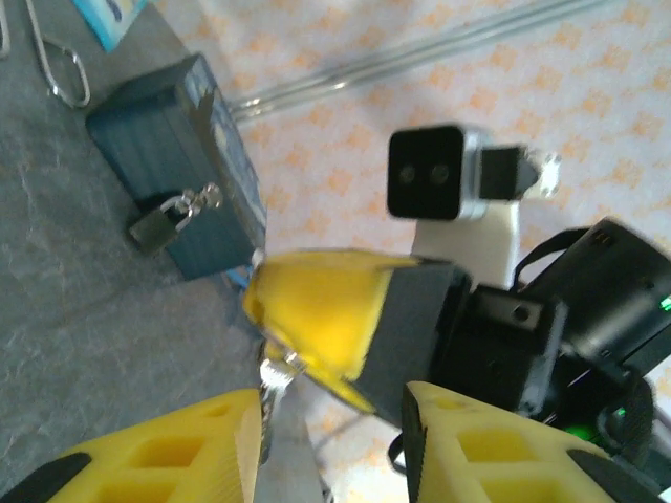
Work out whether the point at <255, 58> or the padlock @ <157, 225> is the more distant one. the point at <255, 58>
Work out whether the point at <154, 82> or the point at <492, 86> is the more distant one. the point at <492, 86>
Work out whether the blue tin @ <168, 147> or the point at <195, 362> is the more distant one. the point at <195, 362>
